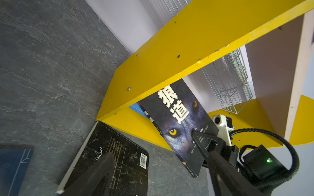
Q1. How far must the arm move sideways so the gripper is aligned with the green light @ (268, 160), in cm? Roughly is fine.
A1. right 25 cm

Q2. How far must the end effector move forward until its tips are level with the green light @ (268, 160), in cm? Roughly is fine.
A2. 10 cm

